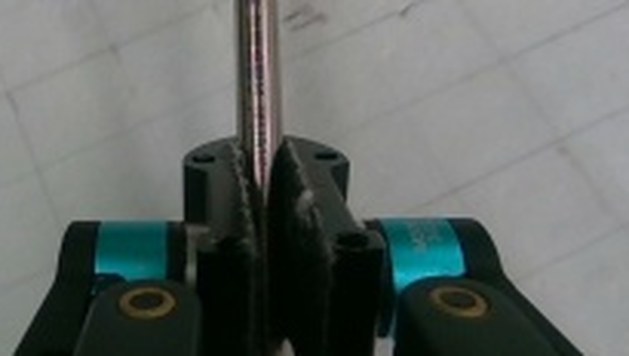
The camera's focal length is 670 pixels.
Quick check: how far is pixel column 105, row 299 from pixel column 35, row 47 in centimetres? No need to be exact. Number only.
9
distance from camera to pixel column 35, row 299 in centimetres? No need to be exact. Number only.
12
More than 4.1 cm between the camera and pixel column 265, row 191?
Yes.
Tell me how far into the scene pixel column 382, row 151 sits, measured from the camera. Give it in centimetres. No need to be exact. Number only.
14
